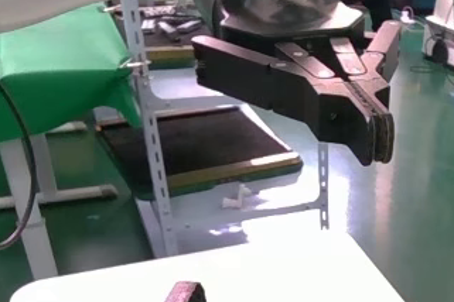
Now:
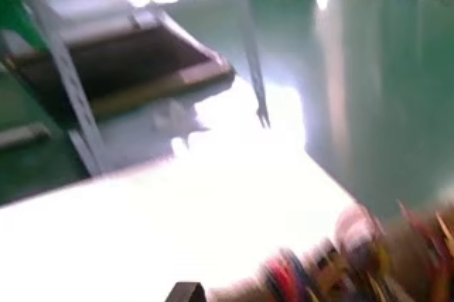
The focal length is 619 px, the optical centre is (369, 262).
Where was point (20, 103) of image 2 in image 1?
[92, 157]
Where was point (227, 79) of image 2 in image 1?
[295, 171]
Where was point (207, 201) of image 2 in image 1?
[274, 292]
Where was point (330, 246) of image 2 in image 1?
out of view
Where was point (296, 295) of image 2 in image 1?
out of view
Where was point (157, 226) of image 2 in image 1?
out of view
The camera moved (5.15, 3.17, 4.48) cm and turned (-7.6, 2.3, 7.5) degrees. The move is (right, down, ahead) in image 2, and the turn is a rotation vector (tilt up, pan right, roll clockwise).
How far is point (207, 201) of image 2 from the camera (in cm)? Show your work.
Same point in image 1: (274, 292)
Lens distortion: small
Without the rotation = (274, 292) rotated by (7.6, -2.3, -7.5) degrees = (248, 224)
Parallax in x = 248 - 207 = 41 px
Pixels from centre = 248 - 369 = -121 px
Depth = (focal length * move right - pixels from centre * move ahead) / parallax = (619 * 5.15 - (-121) * 4.48) / 41 = (3187.85 - (-542.08)) / 41 = 3729.93 / 41 = 91.0 cm
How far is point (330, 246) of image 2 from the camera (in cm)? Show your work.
Same point in image 1: out of view, so can't triangulate
Depth by eye ~ 41.3 cm
